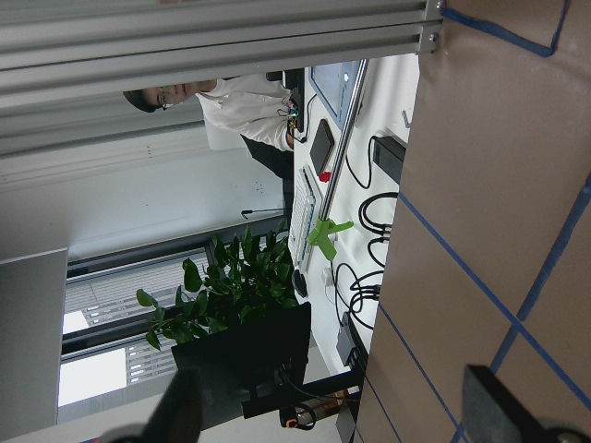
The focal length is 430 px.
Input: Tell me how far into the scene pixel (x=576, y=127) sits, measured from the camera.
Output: 12.8 inches.
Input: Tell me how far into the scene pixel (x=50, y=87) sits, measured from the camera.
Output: 13.7 inches.
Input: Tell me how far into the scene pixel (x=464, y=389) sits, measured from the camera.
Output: 5.7 inches.
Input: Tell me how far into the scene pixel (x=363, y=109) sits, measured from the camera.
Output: 32.0 inches.
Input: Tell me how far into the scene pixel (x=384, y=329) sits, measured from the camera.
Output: 30.0 inches.
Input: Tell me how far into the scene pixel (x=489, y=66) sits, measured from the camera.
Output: 15.5 inches.
